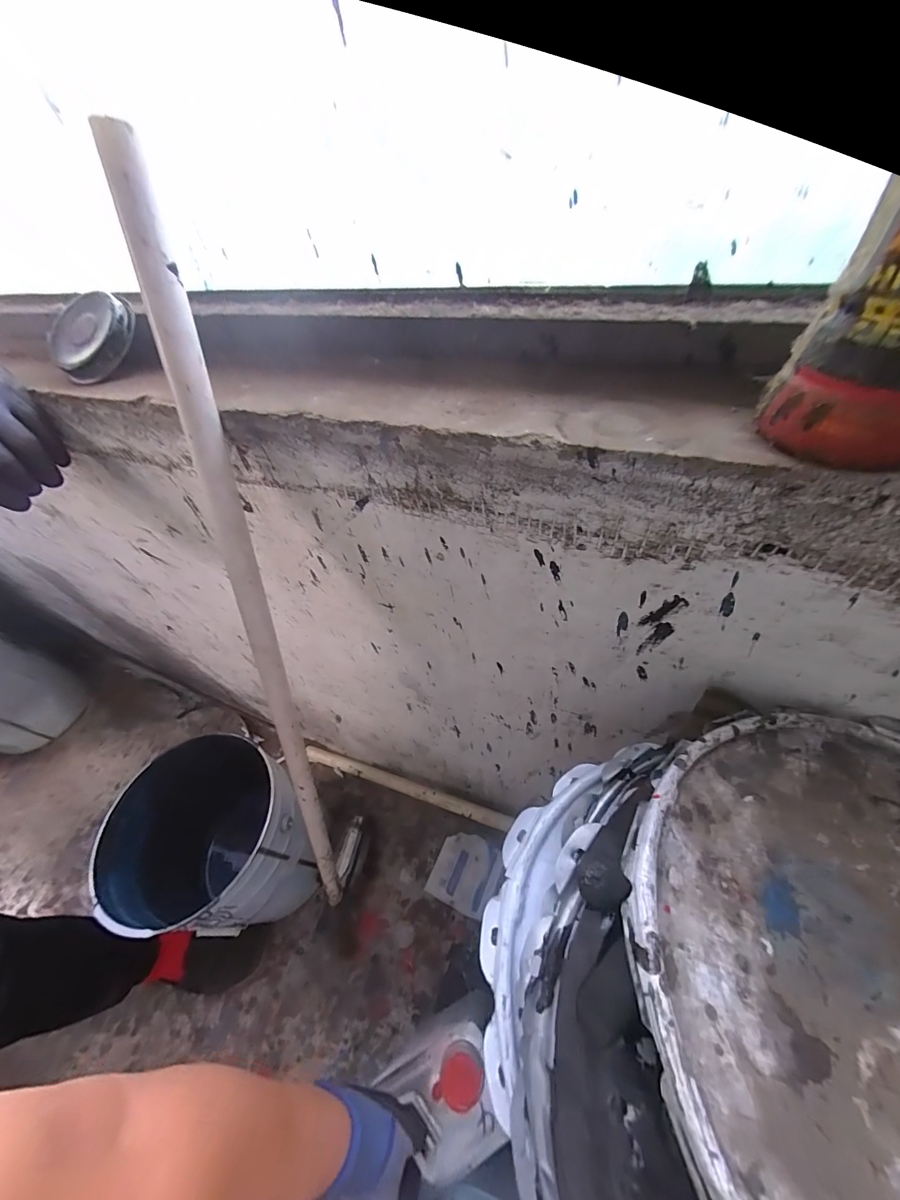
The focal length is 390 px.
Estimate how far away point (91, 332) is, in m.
0.343
